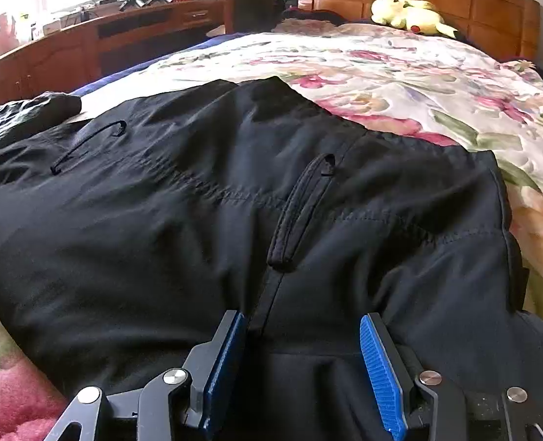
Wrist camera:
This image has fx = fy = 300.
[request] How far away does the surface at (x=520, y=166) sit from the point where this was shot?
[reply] 10.2 inches
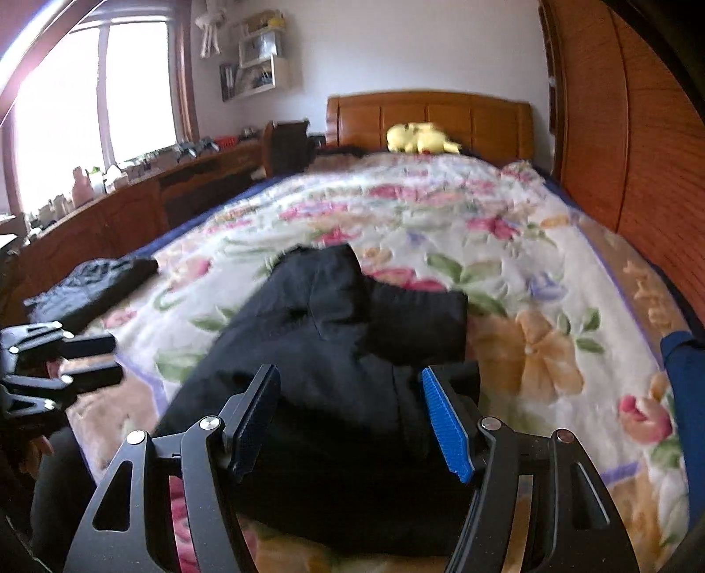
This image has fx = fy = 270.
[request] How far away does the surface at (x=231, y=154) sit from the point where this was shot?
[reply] 56.9 inches
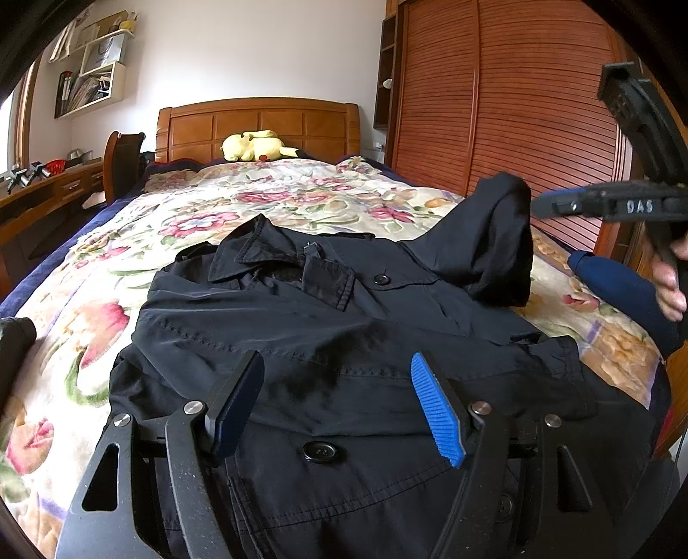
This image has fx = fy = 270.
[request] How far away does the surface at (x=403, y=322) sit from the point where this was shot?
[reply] 11.5 inches
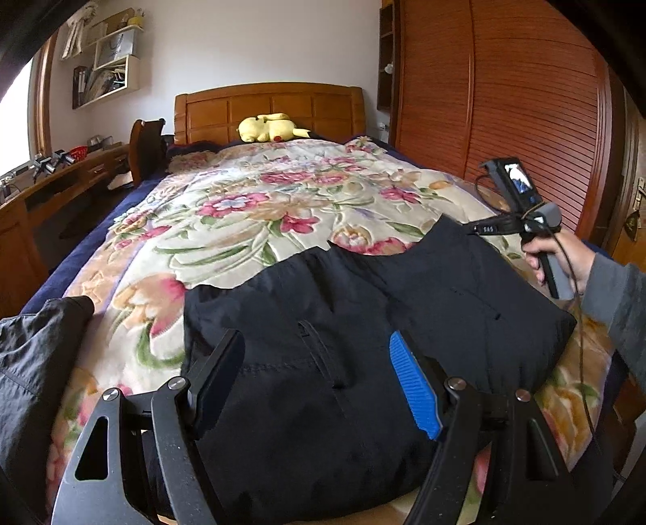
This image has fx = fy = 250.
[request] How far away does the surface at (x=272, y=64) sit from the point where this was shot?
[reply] 51.9 inches
